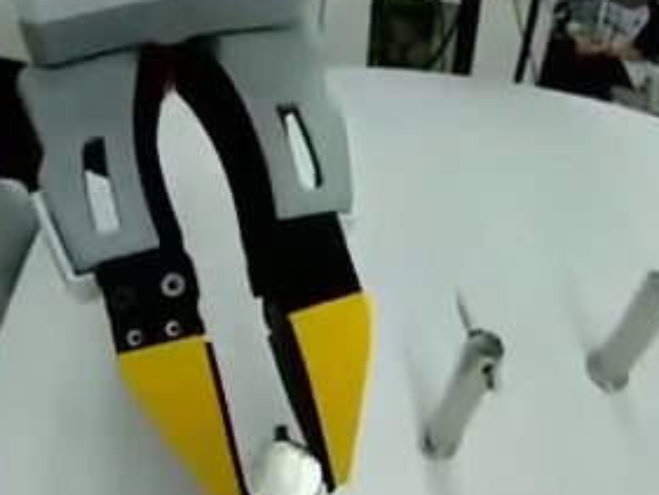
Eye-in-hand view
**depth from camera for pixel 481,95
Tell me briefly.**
52.2 cm.

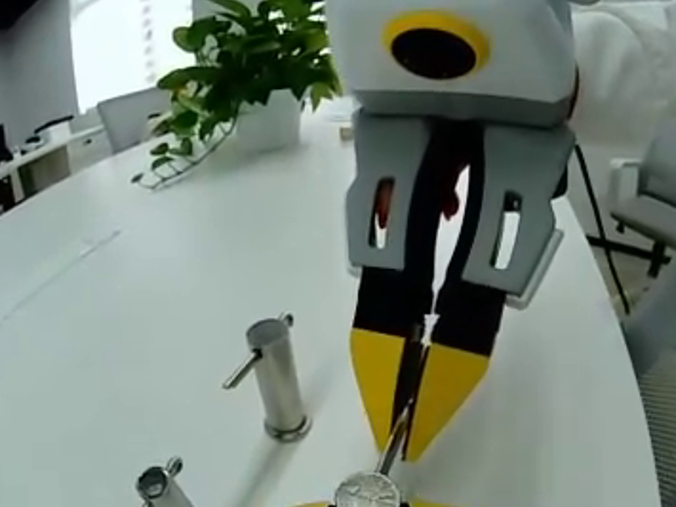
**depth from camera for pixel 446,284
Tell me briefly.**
13.3 cm.

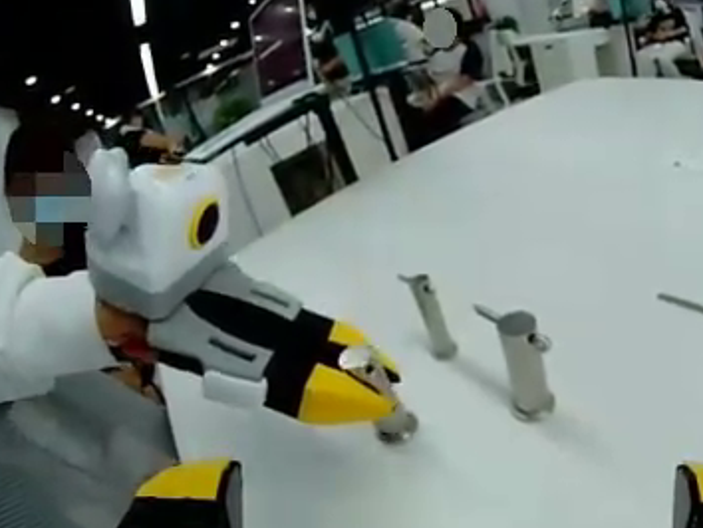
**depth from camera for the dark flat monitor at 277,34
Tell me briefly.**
79.6 cm.

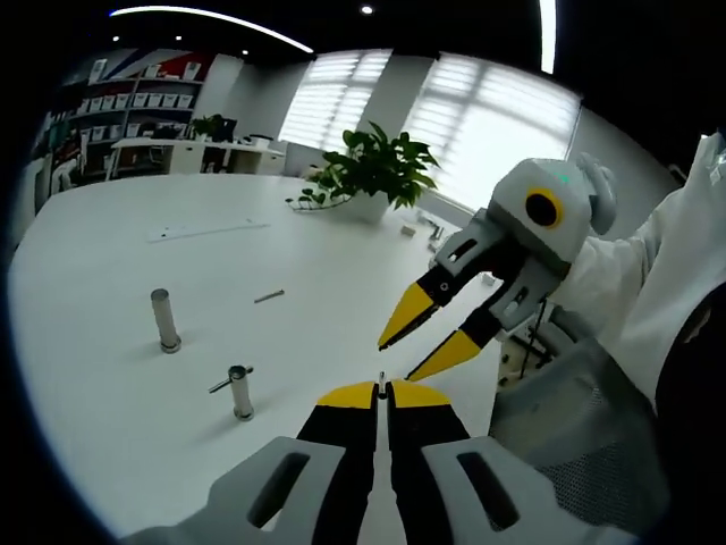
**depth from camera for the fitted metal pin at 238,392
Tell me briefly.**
13.7 cm.

